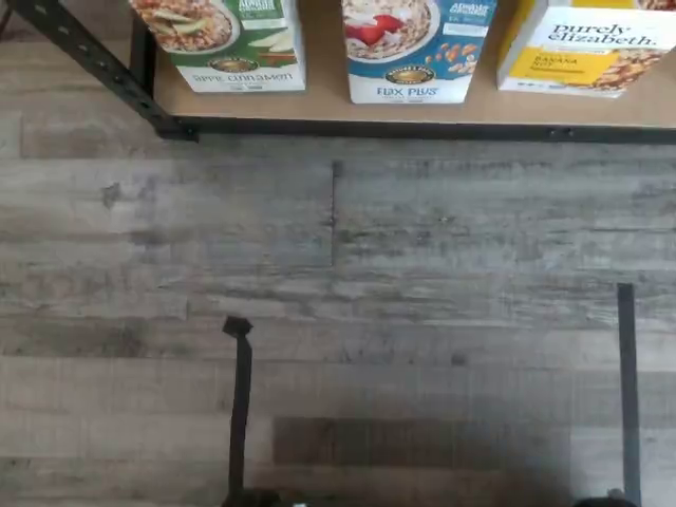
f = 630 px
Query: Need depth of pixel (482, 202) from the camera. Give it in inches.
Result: ~30.6 inches
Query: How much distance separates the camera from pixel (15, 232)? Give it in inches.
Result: ~32.0 inches
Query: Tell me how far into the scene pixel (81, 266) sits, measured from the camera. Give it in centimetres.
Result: ~80.3 centimetres
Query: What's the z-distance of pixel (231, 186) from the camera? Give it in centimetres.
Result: ~79.7 centimetres
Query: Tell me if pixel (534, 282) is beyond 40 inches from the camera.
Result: no
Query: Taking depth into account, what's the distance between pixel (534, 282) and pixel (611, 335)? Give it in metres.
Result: ~0.107 metres
